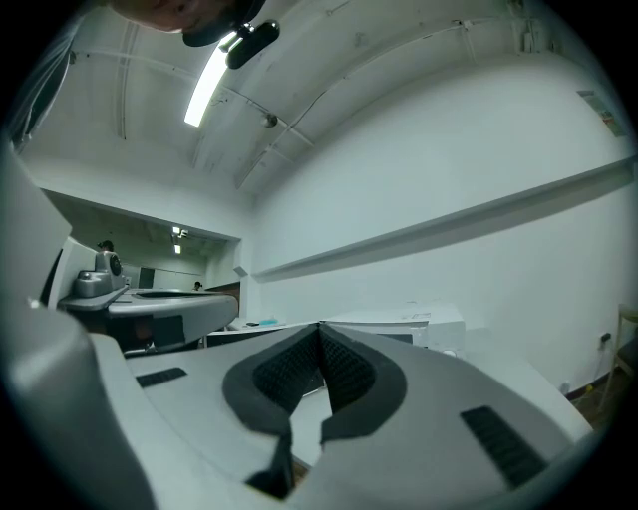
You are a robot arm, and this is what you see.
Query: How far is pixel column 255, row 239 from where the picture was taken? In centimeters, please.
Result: Pixel column 255, row 239 sits about 229 cm away.
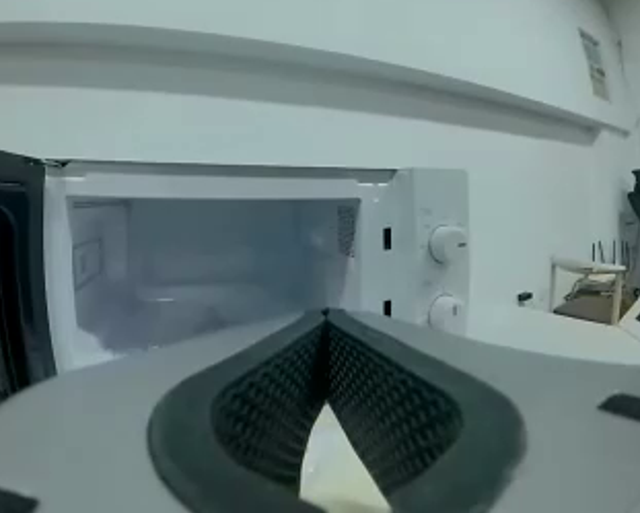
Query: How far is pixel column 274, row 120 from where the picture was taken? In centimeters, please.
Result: Pixel column 274, row 120 sits about 96 cm away.
